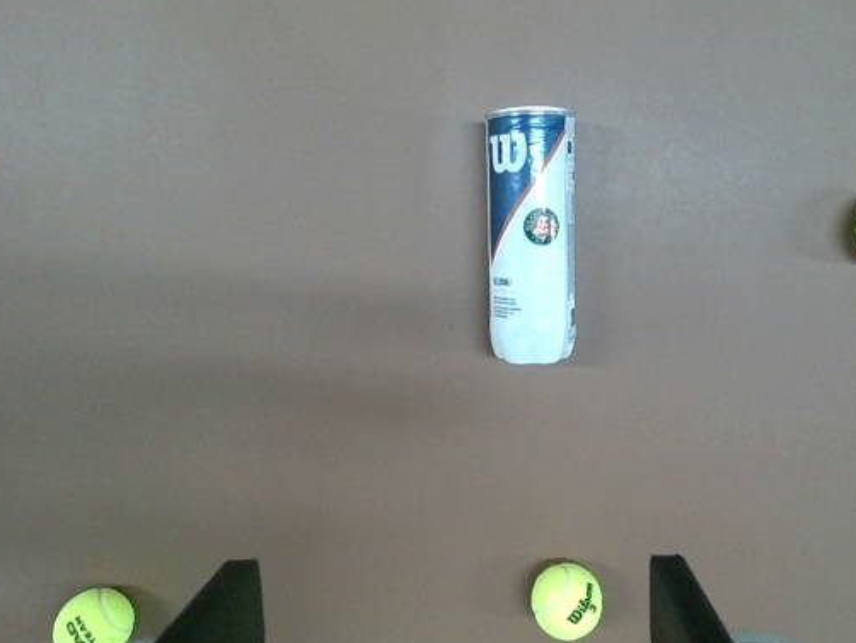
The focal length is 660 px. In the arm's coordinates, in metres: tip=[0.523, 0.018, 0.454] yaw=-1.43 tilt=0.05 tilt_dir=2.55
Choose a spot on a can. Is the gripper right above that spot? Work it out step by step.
Can: at (532, 137)
Going straight down, the gripper lands at: (497, 324)
Offset right in the picture ≈ 0.031 m
Offset up in the picture ≈ 0.153 m
Picture right, in the arm's axes = (cos(yaw), sin(yaw)) = (cos(-1.43), sin(-1.43)) = (0.140, -0.990)
Picture up, in the arm's axes = (-sin(yaw), cos(yaw)) = (0.990, 0.140)
Move = offset right * picture right + offset up * picture up = 0.031 * (0.140, -0.990) + 0.153 * (0.990, 0.140) = (0.156, -0.009) m
New position = tip + move = (0.523, 0.018) + (0.156, -0.009) = (0.679, 0.009) m
Length of the move = sqrt(0.156^2 + (-0.009)^2) = 0.156 m
Lined up (within 0.02 m)? 0.156 >= 0.02, so no
